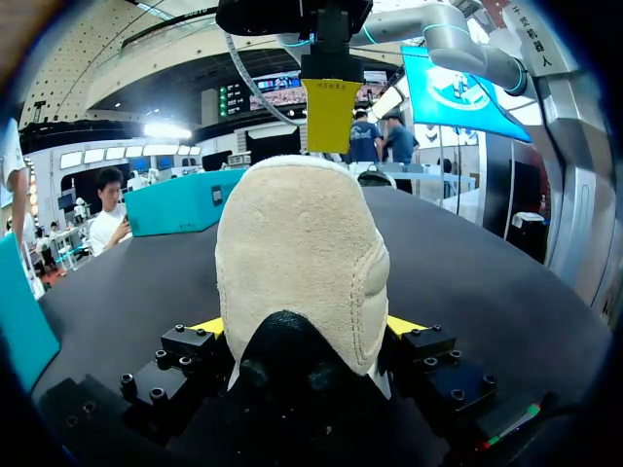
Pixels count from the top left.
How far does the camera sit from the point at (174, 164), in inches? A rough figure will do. 198 in, roughly.
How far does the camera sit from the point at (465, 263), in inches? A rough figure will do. 9 in, roughly.
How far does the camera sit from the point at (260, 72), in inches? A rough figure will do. 182 in, roughly.
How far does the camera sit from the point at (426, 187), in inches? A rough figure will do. 114 in, roughly.
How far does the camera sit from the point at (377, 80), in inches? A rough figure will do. 178 in, roughly.
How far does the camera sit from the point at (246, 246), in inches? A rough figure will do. 3 in, roughly.
